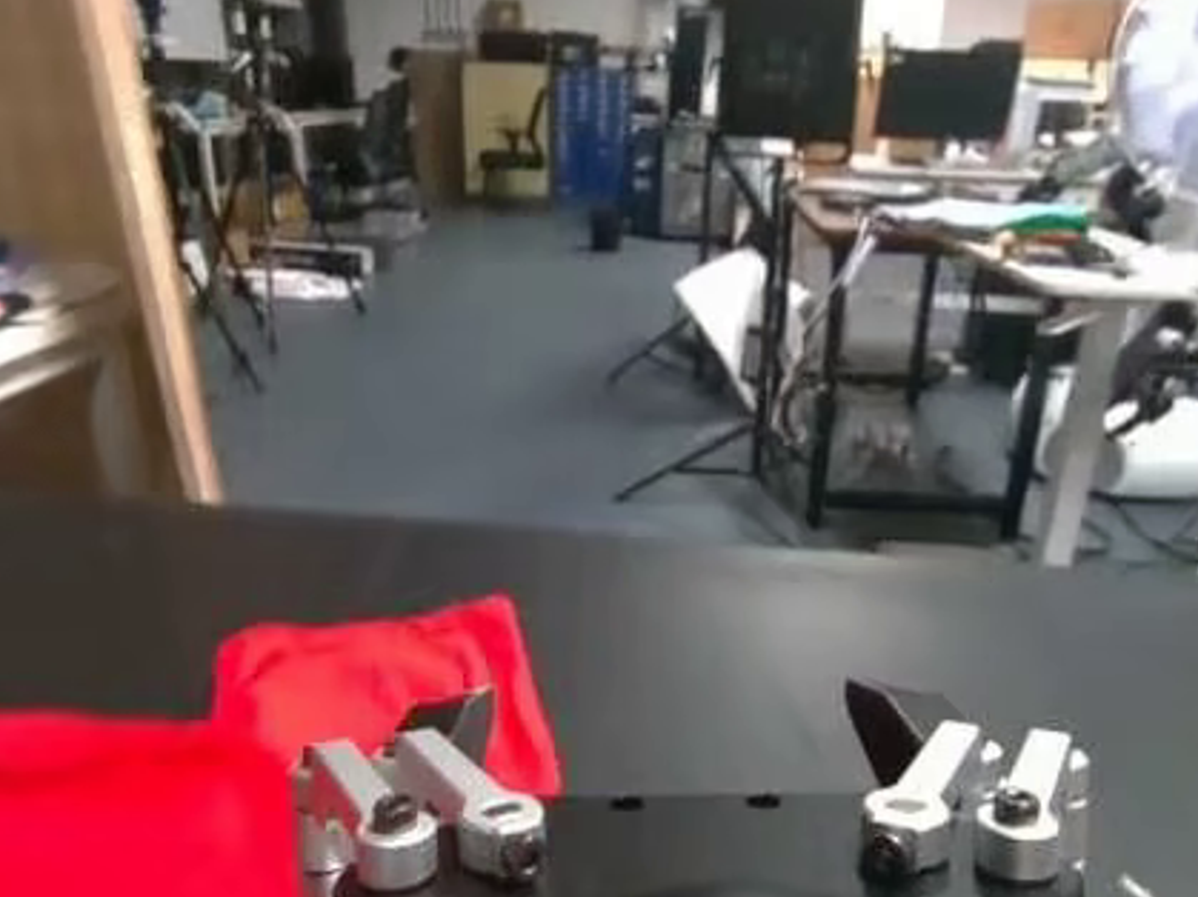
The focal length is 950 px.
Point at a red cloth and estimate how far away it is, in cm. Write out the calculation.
Position in the image: (315, 681)
Edges: (217, 658), (537, 699)
Apparent size = sqrt((537 - 217)^2 + (699 - 658)^2) = 323 px
Physical size: about 15.0 cm
Depth = focal length * physical size / apparent size = 950 * 15.0 / 323 = 44.1 cm
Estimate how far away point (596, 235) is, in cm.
586.2
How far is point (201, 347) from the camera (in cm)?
362.5
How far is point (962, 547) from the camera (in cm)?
227.2
